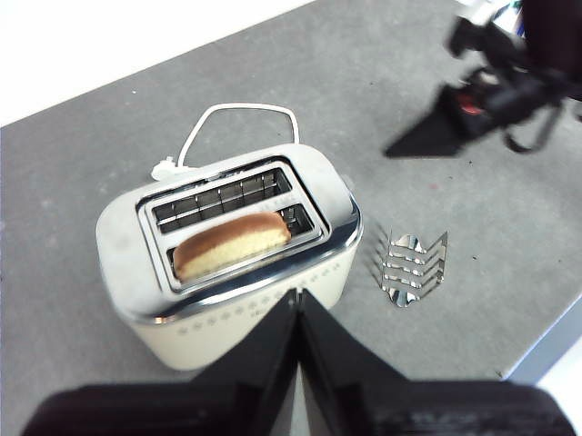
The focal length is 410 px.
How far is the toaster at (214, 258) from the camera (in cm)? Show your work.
Real span: about 24.2 cm
Edges: (112, 301), (354, 200)
Span in the image = sqrt((354 - 112)^2 + (301 - 200)^2) = 262 px
Distance = focal length * real span / span in the image = 410 * 24.2 / 262 = 37.9 cm
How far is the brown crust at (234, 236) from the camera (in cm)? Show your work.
Real span: about 10.1 cm
Edges: (173, 254), (284, 222)
Span in the image = sqrt((284 - 173)^2 + (254 - 222)^2) = 116 px
Distance = focal length * real span / span in the image = 410 * 10.1 / 116 = 35.7 cm
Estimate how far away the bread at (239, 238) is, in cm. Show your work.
Real span: about 10.4 cm
Edges: (174, 264), (284, 221)
Span in the image = sqrt((284 - 174)^2 + (264 - 221)^2) = 118 px
Distance = focal length * real span / span in the image = 410 * 10.4 / 118 = 36.1 cm
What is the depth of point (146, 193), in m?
0.41
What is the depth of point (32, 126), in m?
0.70
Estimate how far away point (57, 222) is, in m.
0.60
